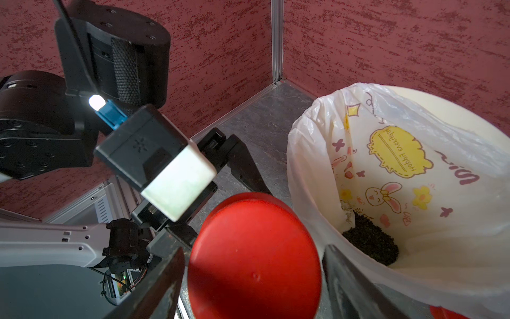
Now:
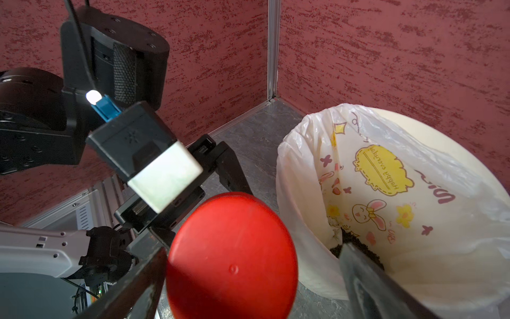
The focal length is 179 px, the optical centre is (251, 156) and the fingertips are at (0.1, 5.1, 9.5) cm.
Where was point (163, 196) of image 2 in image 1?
[178, 204]
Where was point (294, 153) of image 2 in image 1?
[306, 140]
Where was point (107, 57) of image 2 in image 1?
[107, 54]
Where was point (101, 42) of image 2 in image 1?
[98, 38]
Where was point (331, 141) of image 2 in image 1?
[343, 124]
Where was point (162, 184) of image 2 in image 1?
[176, 191]
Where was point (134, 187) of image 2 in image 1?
[148, 198]
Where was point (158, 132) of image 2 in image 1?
[167, 137]
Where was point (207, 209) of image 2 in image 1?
[223, 215]
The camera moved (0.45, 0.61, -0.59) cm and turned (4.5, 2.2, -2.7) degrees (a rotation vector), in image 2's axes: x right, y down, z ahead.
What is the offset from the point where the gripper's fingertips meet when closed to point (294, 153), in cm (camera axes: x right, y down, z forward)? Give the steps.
Same point in image 1: (306, 140)
Lens distortion: small
Without the rotation = (306, 140) rotated by (-4.5, -2.2, 2.7) degrees = (299, 157)
Parallax in x = 299 - 294 = 5 px, too small to triangulate
Estimated depth ≈ 26.6 cm
Right of the camera = (x - centre x) * depth / focal length = (294 - 251) * 26.6 / 179 = 6.4 cm
Down from the camera = (y - centre y) * depth / focal length = (153 - 156) * 26.6 / 179 = -0.4 cm
From the fingertips = (right, down, depth) - fingertips = (6.4, -0.4, 26.6) - (0.1, 5.1, 9.5) = (6.3, -5.5, 17.1) cm
Would the fingertips close on that exact spot? no
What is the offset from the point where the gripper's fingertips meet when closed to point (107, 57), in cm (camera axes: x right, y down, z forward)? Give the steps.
Same point in image 1: (107, 54)
Lens distortion: small
Without the rotation = (107, 54) rotated by (-4.5, -2.2, 2.7) degrees = (106, 62)
Parallax in y = 62 - 57 = 5 px, too small to triangulate
Estimated depth ≈ 13.4 cm
Right of the camera ≈ -10.8 cm
Down from the camera ≈ -6.9 cm
From the fingertips = (right, down, depth) - fingertips = (-10.8, -6.9, 13.4) - (0.1, 5.1, 9.5) = (-10.9, -12.0, 3.9) cm
Would the fingertips close on that exact spot? no
